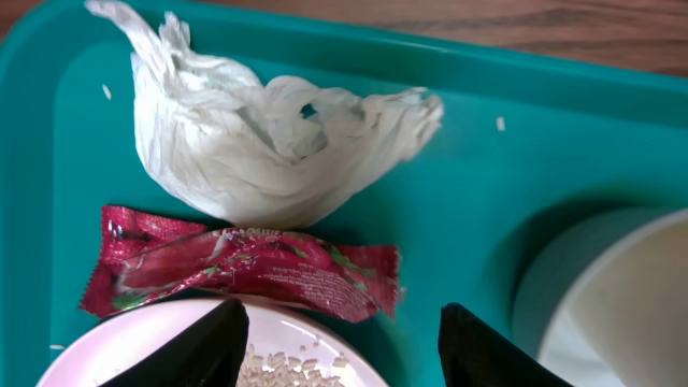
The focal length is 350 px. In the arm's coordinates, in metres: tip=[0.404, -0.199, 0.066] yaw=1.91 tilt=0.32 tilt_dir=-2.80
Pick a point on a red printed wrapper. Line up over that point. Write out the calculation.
Red printed wrapper: at (166, 257)
Going straight down, the gripper lands at: (342, 273)
Offset right in the picture ≈ -0.073 m
Offset up in the picture ≈ 0.000 m
Picture right, in the arm's axes = (cos(yaw), sin(yaw)) = (cos(1.91), sin(1.91)) = (-0.333, 0.943)
Picture up, in the arm's axes = (-sin(yaw), cos(yaw)) = (-0.943, -0.333)
Move = offset right × picture right + offset up × picture up = -0.073 × (-0.333, 0.943) + 0.000 × (-0.943, -0.333) = (0.024, -0.069) m
New position = tip + move = (0.404, -0.199) + (0.024, -0.069) = (0.428, -0.268) m
Distance to move = √(0.024² + (-0.069)²) = 0.073 m
Lined up to begin with (within 0.02 m)? 0.073 ≥ 0.02, so no
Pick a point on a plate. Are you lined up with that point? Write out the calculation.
Plate: at (125, 339)
Going straight down, the gripper lands at: (342, 273)
Offset right in the picture ≈ -0.097 m
Offset up in the picture ≈ -0.041 m
Picture right, in the arm's axes = (cos(yaw), sin(yaw)) = (cos(1.91), sin(1.91)) = (-0.333, 0.943)
Picture up, in the arm's axes = (-sin(yaw), cos(yaw)) = (-0.943, -0.333)
Move = offset right × picture right + offset up × picture up = -0.097 × (-0.333, 0.943) + (-0.041) × (-0.943, -0.333) = (0.071, -0.078) m
New position = tip + move = (0.404, -0.199) + (0.071, -0.078) = (0.475, -0.277) m
Distance to move = √(0.071² + (-0.078)²) = 0.105 m
Lined up (within 0.02 m)? 0.105 ≥ 0.02, so no
